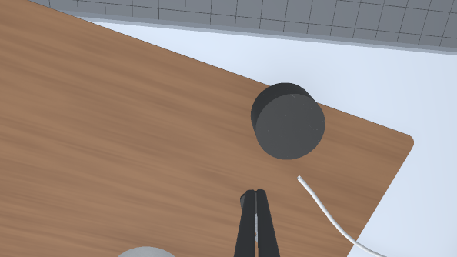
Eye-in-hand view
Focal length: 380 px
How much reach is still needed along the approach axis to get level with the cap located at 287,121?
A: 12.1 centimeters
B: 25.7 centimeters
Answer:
A
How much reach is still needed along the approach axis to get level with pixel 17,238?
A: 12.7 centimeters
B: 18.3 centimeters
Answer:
A
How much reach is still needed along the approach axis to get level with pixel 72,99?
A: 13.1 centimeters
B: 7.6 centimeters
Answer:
A
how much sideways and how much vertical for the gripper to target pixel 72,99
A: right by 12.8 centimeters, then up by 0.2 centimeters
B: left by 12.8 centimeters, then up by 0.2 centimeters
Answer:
B
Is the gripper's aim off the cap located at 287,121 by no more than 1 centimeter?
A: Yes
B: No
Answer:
B
